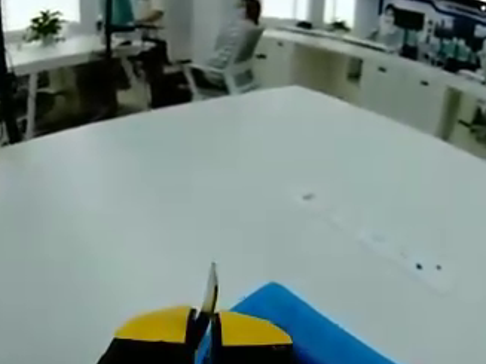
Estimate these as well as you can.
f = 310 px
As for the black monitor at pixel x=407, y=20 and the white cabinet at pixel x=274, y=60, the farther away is the black monitor.
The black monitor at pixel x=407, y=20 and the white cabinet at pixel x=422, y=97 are 343.4 centimeters apart.
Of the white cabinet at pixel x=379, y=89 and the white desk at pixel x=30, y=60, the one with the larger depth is the white cabinet.
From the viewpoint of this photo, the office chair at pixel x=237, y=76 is 221.0 centimeters away.
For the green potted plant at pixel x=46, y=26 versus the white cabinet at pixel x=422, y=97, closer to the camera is the white cabinet.
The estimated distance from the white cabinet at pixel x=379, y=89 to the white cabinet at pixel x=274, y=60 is 128.3 centimeters.
